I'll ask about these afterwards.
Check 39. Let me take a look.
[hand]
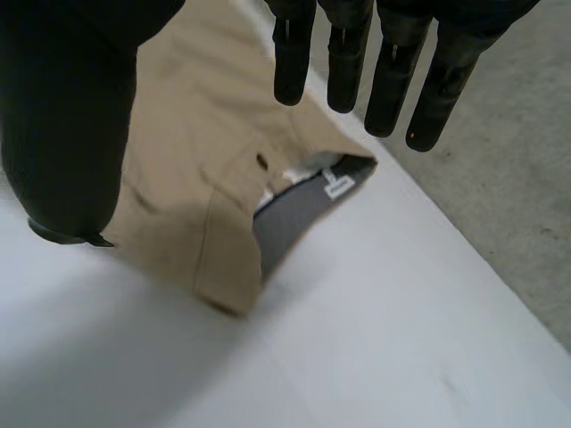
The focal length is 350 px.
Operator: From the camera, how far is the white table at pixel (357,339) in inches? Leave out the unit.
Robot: 11.5
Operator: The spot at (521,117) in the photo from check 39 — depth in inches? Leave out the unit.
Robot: 22.5
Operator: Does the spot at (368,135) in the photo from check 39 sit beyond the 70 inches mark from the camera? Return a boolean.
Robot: False
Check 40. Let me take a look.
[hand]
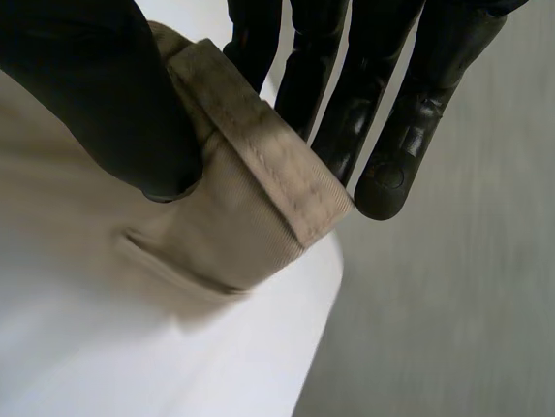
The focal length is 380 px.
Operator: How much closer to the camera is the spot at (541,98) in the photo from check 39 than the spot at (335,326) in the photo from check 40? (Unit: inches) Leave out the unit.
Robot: 7.9
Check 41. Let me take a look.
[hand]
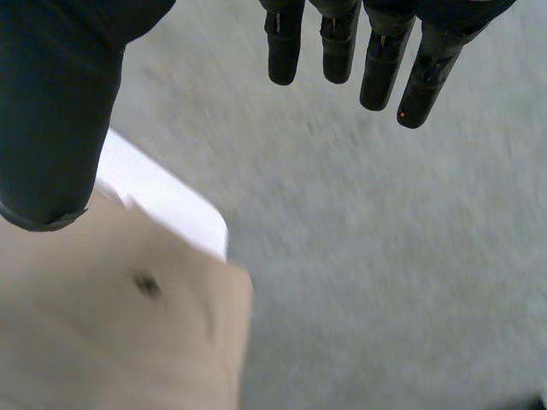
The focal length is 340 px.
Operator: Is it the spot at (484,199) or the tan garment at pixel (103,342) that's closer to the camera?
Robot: tan garment at pixel (103,342)
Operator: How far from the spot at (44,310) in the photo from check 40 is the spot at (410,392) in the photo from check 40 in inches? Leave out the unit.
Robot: 28.6
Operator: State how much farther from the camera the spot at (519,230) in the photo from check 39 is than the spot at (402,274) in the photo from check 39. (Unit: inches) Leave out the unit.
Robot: 7.7
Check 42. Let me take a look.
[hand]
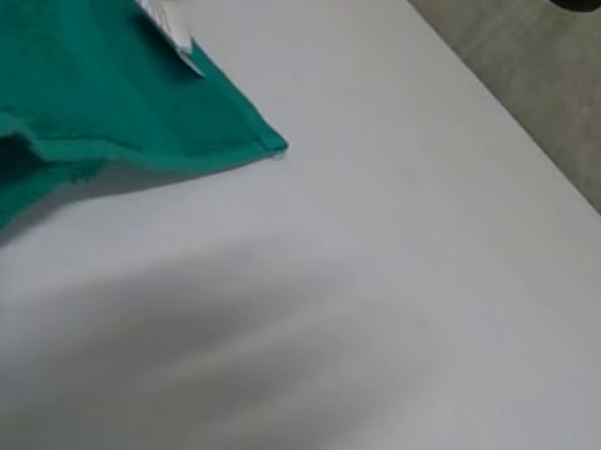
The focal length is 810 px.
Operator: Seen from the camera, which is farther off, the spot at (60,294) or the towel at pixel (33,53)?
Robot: towel at pixel (33,53)
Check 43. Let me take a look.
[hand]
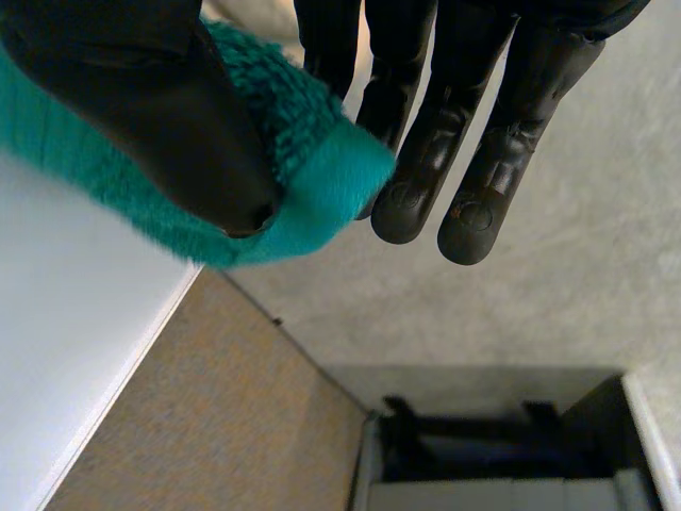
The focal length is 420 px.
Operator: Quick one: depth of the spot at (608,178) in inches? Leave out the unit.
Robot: 27.8
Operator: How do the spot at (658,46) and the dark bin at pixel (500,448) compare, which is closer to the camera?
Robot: spot at (658,46)
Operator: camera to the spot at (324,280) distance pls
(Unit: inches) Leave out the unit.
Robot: 40.4
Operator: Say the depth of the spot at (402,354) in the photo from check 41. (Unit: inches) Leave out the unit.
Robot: 31.2
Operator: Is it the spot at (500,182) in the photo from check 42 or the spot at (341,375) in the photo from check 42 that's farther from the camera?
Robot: spot at (500,182) in the photo from check 42
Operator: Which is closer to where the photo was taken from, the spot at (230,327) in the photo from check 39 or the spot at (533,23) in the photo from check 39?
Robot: spot at (230,327) in the photo from check 39
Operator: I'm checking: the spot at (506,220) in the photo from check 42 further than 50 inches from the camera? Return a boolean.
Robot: False
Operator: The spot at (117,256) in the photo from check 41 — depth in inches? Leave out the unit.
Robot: 9.6
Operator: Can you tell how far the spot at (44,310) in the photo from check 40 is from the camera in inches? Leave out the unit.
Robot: 8.1
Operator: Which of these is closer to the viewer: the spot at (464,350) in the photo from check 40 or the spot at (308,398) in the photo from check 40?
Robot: spot at (464,350) in the photo from check 40
